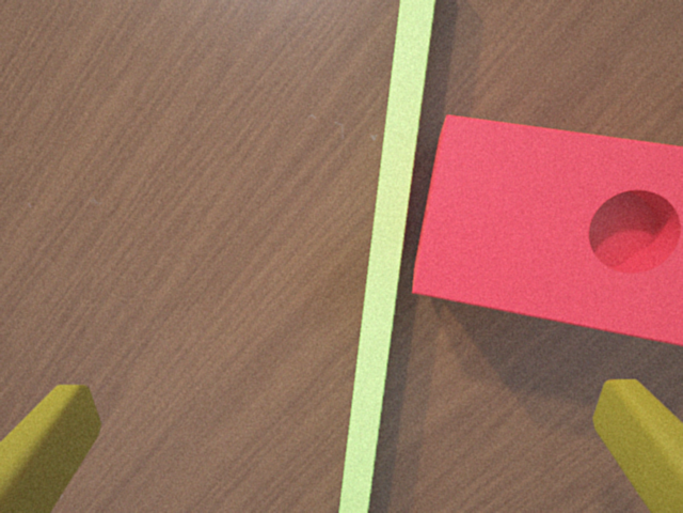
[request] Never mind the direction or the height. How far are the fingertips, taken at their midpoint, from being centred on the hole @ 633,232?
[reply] around 63 mm
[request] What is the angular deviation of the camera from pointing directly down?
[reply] around 13°
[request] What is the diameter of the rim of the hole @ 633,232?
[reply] around 18 mm
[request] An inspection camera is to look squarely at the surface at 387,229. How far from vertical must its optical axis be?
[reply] around 0°
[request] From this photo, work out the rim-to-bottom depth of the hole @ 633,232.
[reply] around 11 mm
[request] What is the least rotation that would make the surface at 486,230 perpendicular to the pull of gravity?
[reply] around 0°
